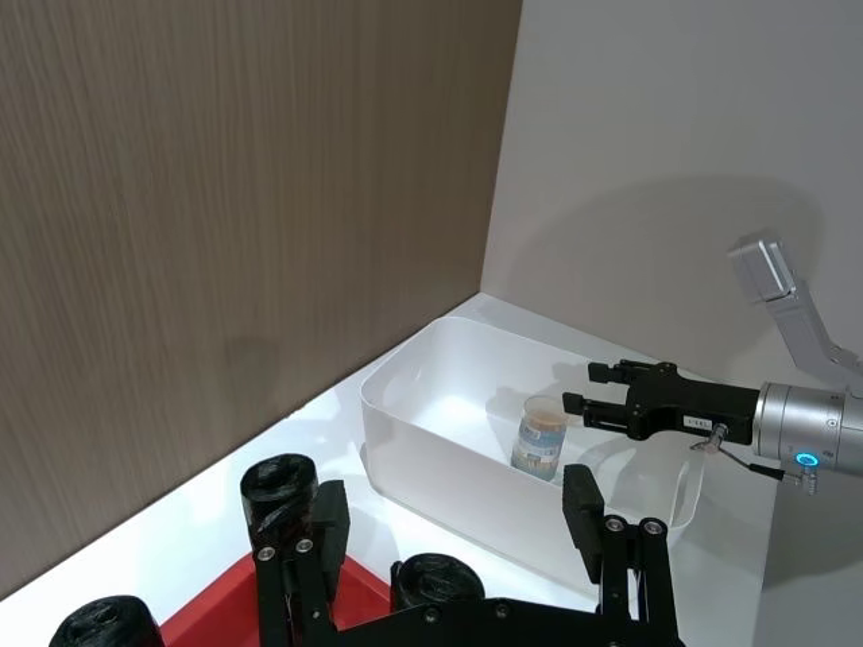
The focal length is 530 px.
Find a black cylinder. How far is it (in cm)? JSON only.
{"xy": [426, 578], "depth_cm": 28.1}
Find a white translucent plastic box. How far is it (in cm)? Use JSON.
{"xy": [441, 403], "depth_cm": 65.2}
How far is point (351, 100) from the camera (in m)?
0.532
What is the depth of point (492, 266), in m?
0.907
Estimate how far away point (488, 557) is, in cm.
48.1
